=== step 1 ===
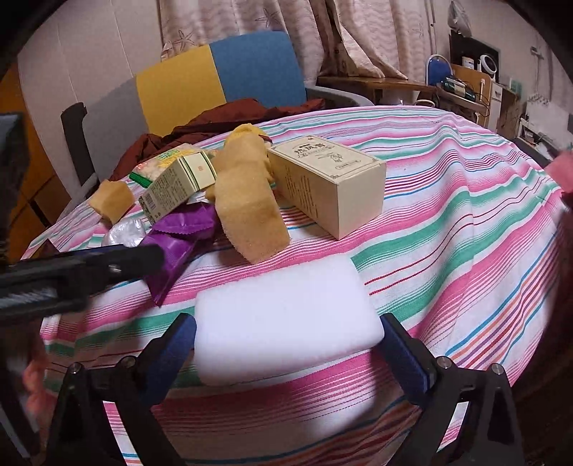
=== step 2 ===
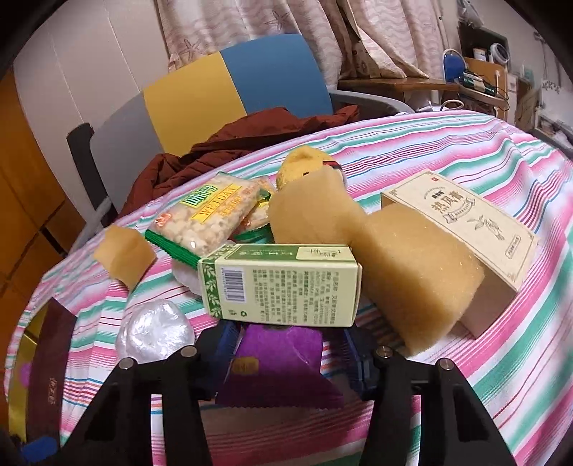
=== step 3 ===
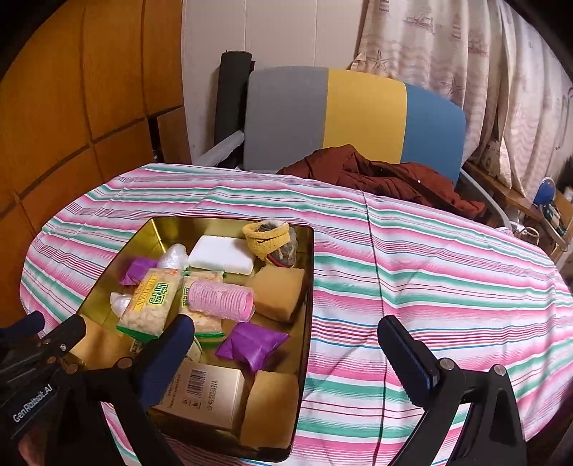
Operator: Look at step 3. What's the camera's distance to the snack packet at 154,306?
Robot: 19.1cm
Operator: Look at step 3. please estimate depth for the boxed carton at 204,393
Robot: 12.8cm
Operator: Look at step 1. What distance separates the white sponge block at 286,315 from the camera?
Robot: 10.4cm
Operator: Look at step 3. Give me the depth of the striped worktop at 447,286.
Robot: 28.0cm
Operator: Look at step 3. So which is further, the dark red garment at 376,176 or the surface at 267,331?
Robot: the dark red garment at 376,176
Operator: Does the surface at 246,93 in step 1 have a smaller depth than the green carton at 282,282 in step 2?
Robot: no
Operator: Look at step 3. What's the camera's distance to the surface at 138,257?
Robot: 29.2cm
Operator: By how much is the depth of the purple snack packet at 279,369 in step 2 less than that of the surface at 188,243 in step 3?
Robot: 25.6cm
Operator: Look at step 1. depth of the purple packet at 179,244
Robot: 14.8cm
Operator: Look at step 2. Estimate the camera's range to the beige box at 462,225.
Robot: 8.2cm
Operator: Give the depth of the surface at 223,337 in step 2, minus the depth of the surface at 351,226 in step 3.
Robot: -28.9cm
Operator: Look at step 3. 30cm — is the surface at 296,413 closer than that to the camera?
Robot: yes
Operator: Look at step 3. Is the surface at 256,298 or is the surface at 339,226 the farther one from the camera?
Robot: the surface at 339,226
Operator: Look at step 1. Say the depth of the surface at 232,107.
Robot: 50.9cm
